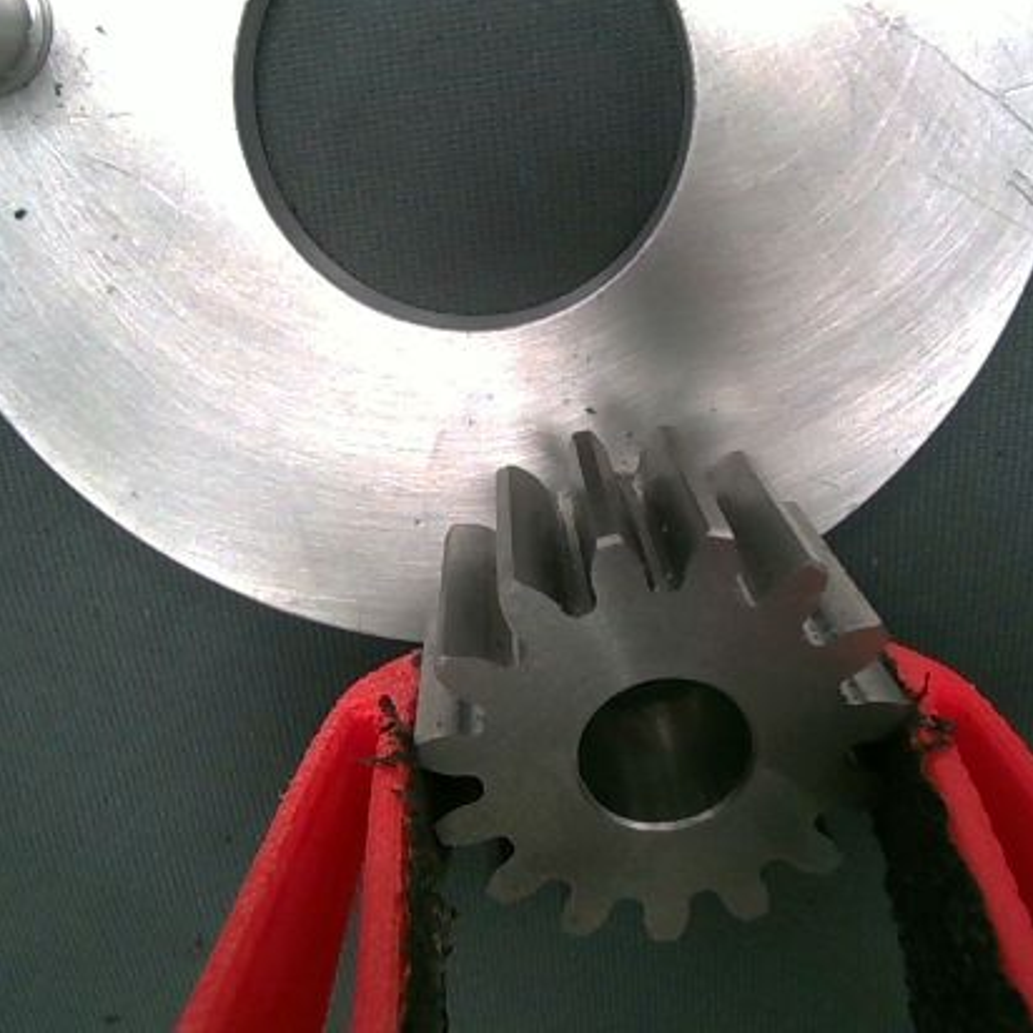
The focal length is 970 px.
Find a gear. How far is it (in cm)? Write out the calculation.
Location: (615, 608)
Edges: (426, 664), (908, 707)
Span in pixels = sqrt((908 - 426)**2 + (707 - 664)**2) = 484 px
Physical span ~ 4.0 cm
Depth = focal length * physical span / span in pixels = 970 * 4.0 / 484 = 8.0 cm
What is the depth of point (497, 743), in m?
0.08
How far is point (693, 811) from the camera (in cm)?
8.4
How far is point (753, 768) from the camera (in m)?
0.08
